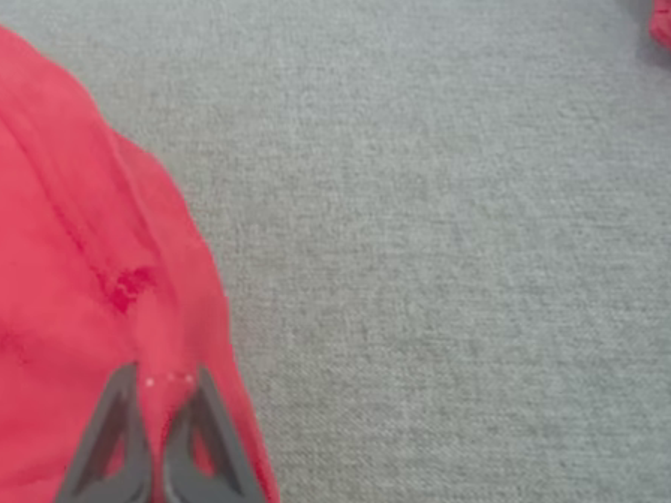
**Let me know the depth of point 593,220. Answer in centimeters. Roughly is fine. Leave out the unit.**
20

**Judging from the image, how far is point 405,386 from point 568,60 in centimeters? Roughly is fine. Leave out the unit.**
15

**Could you tell me how far apart point 267,360 and point 75,358 really are in centimeters? Roughly is fine. Leave out the unit.**
4

**I want the depth gap: how far behind point 75,358 is point 267,360 in centimeters? Roughly is fine. Leave out the unit.**
2

**quick q: point 568,60 farther from cam than point 391,228?**
Yes.

**Give me the depth of point 352,11. Answer in centimeters. Roughly is fine. Leave out the unit.**
28

**Point 405,386: less than 20cm from camera?**
Yes.

**How distant is point 593,220 from point 352,11 in centimeters? Roughly is fine. Leave out the unit.**
13

